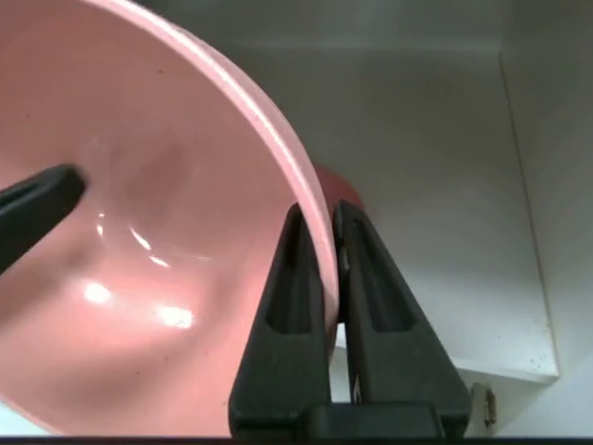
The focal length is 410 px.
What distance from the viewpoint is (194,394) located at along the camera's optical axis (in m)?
0.141

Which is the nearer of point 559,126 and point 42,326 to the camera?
point 42,326

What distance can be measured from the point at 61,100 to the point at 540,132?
0.399 m

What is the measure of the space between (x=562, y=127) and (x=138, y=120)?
13.34 inches

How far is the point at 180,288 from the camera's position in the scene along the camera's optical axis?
0.161 m

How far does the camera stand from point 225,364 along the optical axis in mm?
142

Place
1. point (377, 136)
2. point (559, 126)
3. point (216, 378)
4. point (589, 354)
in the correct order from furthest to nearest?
point (377, 136) > point (559, 126) > point (589, 354) > point (216, 378)

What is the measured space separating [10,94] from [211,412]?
123 millimetres

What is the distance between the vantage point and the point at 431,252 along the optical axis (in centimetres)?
36.4

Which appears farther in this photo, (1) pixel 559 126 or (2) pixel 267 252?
(1) pixel 559 126

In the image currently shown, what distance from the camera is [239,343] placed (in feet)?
0.466

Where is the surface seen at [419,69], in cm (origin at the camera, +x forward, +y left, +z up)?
(54.6, -16.8, 20.8)

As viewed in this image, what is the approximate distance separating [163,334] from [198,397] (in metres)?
0.030

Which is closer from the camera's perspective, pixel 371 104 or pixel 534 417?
pixel 534 417

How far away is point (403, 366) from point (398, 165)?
387mm

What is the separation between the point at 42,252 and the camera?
154mm

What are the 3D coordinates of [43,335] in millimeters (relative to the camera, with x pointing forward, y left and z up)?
(149, 93, -42)

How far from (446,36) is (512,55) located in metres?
0.098

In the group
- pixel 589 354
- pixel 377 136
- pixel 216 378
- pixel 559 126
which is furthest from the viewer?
pixel 377 136

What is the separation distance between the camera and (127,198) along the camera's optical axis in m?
0.159

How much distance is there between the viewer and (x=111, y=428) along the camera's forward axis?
13.8 cm

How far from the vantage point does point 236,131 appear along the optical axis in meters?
0.131

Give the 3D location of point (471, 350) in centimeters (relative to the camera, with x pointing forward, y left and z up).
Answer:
(30.8, -13.5, -9.9)
